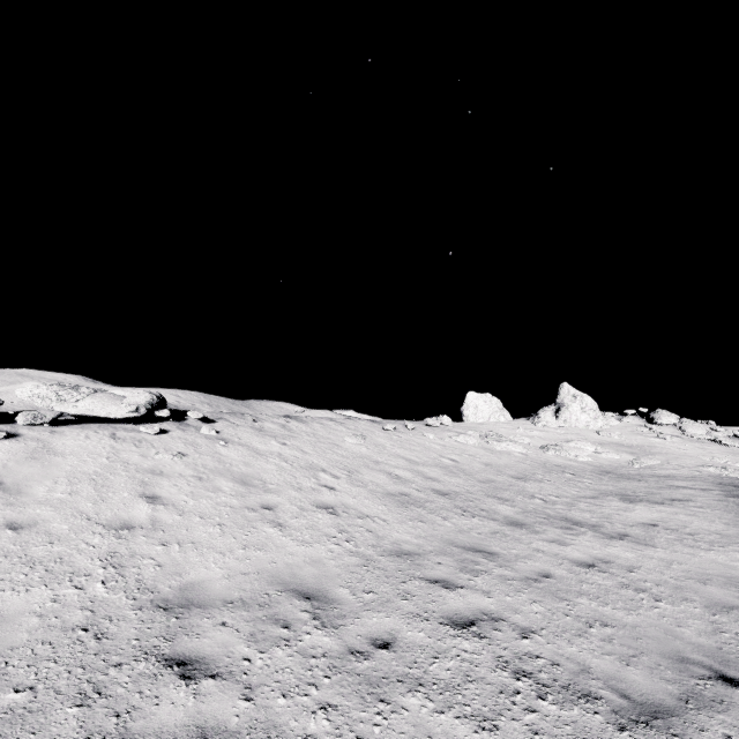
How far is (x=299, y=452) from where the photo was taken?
40.1 ft

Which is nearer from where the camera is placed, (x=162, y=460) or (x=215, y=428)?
(x=162, y=460)

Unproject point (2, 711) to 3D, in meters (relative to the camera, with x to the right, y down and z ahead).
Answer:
(-3.25, 3.03, 3.27)

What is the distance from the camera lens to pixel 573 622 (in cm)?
581

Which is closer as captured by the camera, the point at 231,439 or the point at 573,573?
the point at 573,573

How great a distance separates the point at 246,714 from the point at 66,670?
1.93 metres

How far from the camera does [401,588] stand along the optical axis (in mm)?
6184

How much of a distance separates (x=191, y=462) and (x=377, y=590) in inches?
237

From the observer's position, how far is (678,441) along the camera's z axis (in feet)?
63.1

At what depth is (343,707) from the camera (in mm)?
3852

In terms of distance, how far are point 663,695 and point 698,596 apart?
12.0 ft

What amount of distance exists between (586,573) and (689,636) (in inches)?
75.5

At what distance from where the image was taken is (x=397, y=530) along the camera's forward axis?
8516 millimetres

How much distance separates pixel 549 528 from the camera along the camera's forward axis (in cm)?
986

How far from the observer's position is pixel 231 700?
3.74 m

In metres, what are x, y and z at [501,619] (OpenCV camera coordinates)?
(2.03, 3.84, 5.67)

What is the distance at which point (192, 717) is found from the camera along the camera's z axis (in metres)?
3.50

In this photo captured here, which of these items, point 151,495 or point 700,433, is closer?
point 151,495

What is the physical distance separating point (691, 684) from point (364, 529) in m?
5.51

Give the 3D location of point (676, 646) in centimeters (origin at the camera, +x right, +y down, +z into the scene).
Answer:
(454, 410, 548)

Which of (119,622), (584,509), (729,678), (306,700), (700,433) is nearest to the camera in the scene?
(306,700)

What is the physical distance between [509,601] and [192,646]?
485 cm

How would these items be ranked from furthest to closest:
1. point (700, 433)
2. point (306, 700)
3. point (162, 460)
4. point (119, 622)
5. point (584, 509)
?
1. point (700, 433)
2. point (584, 509)
3. point (162, 460)
4. point (119, 622)
5. point (306, 700)
